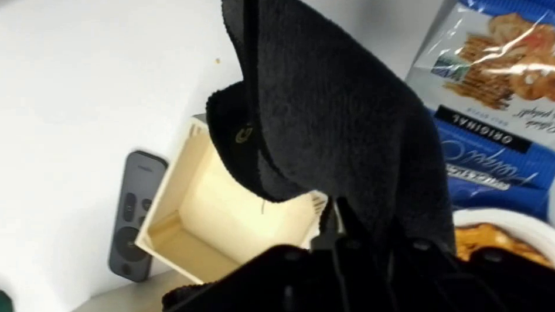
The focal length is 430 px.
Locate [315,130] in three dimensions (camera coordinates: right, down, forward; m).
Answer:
(0.014, -0.009, 0.156)

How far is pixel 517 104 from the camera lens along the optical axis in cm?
32.5

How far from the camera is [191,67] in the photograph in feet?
1.328

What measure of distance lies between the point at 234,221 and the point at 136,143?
0.126m

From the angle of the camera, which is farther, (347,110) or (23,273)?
(23,273)

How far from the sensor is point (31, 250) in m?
0.493

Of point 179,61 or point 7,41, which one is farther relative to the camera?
point 7,41

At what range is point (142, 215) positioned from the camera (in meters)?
0.441

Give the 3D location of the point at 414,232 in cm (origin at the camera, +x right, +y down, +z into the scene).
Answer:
(4.9, 2.8, 15.2)

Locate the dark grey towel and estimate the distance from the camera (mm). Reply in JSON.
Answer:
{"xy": [331, 100], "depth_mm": 159}

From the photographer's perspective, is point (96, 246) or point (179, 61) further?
point (96, 246)

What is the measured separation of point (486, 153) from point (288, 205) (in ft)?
0.577

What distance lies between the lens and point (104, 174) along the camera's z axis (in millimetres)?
450

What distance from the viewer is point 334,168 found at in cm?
15.5

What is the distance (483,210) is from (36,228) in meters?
0.462

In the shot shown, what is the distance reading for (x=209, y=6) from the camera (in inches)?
15.38

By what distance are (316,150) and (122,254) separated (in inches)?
14.40

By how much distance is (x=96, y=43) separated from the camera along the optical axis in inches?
16.71
